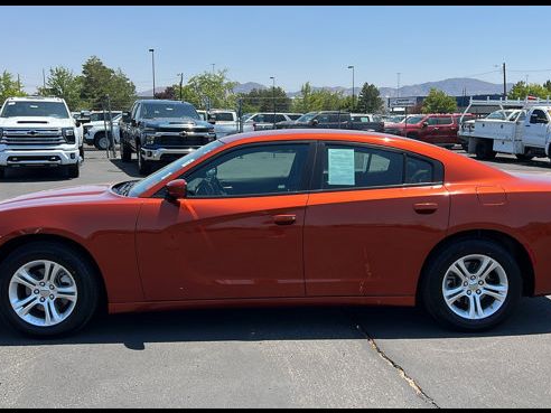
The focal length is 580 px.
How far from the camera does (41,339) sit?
4369 millimetres

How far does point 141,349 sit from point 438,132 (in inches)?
1074

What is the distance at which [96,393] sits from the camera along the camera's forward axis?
139 inches

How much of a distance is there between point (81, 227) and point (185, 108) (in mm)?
12636

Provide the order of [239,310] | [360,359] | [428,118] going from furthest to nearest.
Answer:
1. [428,118]
2. [239,310]
3. [360,359]

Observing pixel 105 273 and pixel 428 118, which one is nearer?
pixel 105 273

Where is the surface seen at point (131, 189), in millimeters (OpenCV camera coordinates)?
(-1197, -140, 4802)

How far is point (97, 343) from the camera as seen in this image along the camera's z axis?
170 inches

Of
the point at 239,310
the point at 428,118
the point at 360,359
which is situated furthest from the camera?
the point at 428,118

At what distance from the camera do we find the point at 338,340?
14.4 ft

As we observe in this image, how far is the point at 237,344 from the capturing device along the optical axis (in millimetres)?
4313

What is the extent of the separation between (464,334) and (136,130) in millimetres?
13434

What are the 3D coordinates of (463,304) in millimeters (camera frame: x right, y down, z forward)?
(1494, 785, 4587)

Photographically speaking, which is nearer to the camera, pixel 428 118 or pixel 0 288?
pixel 0 288

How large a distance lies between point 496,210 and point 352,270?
121 cm

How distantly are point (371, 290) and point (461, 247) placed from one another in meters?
0.77

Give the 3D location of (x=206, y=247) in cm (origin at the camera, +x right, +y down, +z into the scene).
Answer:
(-52, 31, 433)

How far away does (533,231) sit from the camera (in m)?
4.49

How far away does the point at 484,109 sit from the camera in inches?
1288

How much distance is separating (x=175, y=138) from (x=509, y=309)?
11.7 meters

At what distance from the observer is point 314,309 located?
5158 millimetres

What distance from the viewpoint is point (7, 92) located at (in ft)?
236
